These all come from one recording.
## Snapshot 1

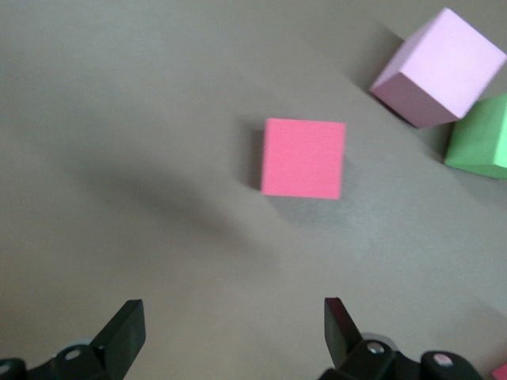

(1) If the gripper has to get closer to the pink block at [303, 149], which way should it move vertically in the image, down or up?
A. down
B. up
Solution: B.
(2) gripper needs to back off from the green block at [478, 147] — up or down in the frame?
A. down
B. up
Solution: A.
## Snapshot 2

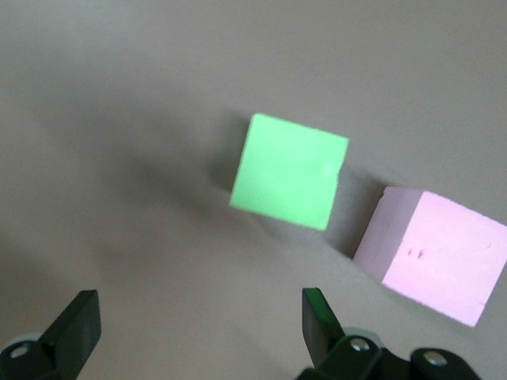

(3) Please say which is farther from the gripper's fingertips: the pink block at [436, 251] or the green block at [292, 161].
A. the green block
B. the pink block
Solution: B.
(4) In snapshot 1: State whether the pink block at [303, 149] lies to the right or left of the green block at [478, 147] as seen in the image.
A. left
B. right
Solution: A.
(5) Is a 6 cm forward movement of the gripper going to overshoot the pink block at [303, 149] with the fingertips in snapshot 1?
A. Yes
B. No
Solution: B.
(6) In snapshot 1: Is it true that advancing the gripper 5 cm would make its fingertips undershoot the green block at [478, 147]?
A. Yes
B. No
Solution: A.
